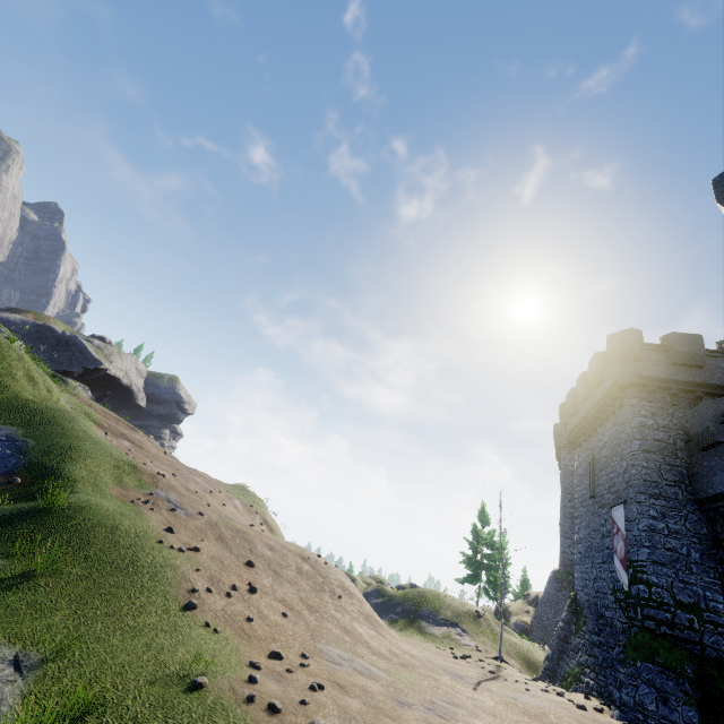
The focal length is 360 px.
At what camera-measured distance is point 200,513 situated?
50.8ft

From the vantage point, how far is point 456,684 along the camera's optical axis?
11109 mm

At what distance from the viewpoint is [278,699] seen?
256 inches

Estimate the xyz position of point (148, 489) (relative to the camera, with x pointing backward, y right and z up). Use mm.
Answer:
(-15617, -9199, -5490)

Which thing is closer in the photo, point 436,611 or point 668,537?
point 668,537

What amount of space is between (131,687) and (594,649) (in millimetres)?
21577

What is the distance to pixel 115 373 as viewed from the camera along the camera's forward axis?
61781mm

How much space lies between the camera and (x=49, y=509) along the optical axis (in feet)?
33.8

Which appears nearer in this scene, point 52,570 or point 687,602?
point 52,570

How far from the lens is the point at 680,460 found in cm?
1723

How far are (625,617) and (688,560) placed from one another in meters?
3.82

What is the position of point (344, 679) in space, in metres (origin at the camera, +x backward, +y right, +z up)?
(-8.42, -0.41, -7.38)

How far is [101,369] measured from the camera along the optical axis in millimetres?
57812

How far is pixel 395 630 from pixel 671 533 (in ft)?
57.0

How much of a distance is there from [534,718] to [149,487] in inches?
626

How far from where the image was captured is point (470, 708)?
9.30 m

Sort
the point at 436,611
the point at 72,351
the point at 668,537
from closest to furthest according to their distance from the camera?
the point at 668,537
the point at 436,611
the point at 72,351

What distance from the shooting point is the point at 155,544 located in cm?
1073

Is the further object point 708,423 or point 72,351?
point 72,351

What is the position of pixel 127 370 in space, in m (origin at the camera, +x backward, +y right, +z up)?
(-65.94, -42.76, -1.55)

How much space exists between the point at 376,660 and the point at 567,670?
16.0 m

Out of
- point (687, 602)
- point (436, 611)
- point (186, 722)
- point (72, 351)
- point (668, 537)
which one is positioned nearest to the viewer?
point (186, 722)

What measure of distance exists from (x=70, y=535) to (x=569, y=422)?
98.3 ft
